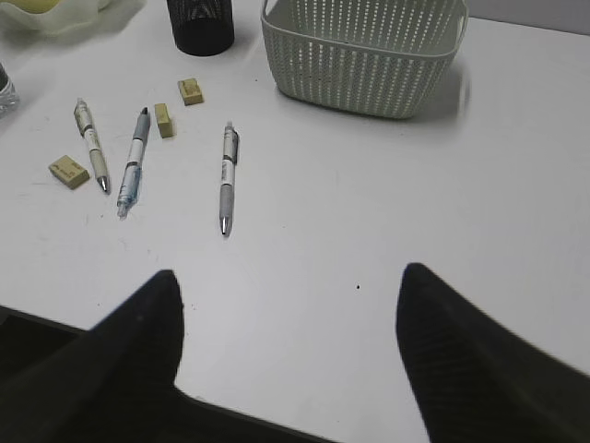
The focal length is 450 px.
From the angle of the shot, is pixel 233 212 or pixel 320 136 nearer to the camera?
pixel 233 212

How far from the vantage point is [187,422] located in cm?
32.1

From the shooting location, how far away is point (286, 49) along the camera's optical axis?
18.19 inches

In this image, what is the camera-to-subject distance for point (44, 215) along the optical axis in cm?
41.3

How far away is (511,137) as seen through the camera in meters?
0.487

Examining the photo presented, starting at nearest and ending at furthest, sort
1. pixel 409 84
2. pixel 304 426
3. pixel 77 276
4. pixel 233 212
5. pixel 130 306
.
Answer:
pixel 130 306 → pixel 304 426 → pixel 77 276 → pixel 233 212 → pixel 409 84

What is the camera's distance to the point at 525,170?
457mm

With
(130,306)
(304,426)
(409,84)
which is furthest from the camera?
(409,84)

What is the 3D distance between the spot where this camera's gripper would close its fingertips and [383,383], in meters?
0.236

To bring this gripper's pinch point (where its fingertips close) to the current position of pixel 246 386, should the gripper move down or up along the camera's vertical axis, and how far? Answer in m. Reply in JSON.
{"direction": "down", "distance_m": 0.103}

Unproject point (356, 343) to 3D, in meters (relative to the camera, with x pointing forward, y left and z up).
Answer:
(0.342, -0.045, -0.105)

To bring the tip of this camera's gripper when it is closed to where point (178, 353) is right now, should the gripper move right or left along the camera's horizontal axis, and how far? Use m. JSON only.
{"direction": "left", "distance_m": 0.029}

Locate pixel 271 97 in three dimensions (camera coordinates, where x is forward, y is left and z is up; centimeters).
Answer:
(52.4, 3.0, 12.4)

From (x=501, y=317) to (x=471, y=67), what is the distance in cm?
33.7

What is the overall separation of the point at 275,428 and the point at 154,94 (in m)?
0.381

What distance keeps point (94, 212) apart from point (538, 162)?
43.6 cm

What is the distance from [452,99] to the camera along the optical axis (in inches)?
20.77

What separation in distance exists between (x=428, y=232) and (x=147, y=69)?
1.253ft

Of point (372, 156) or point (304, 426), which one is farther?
point (372, 156)

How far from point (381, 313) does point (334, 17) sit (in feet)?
1.255

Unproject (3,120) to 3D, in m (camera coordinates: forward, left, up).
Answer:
(0.490, 0.315, 0.090)

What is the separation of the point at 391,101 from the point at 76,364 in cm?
44.4

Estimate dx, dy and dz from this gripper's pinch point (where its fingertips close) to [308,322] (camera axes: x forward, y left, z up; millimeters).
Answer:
(231, -10, -67)

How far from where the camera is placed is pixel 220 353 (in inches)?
13.24

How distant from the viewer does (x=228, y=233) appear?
402 mm

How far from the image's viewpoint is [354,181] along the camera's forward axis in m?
0.444

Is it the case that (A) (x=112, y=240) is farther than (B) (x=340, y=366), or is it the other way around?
(A) (x=112, y=240)
